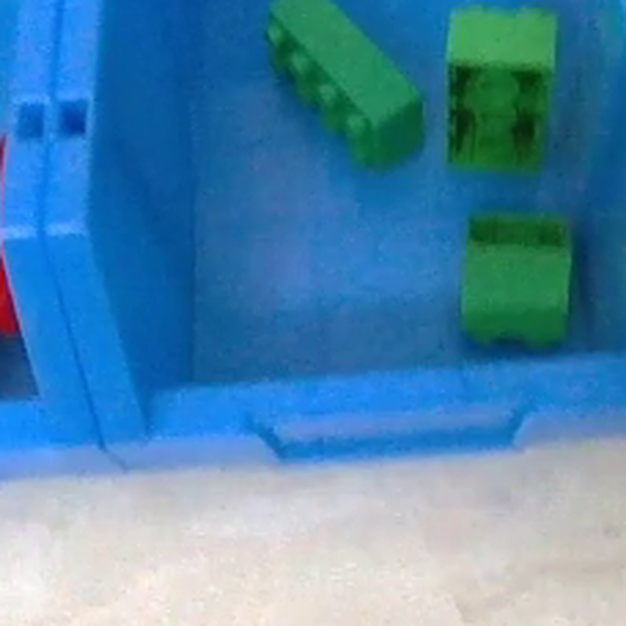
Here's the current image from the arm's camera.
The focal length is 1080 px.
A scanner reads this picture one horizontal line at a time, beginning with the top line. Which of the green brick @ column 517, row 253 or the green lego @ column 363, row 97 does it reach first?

The green lego

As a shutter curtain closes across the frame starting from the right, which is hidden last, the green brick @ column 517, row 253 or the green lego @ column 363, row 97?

The green lego

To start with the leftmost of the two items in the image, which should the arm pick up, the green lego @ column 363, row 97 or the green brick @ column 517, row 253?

The green lego

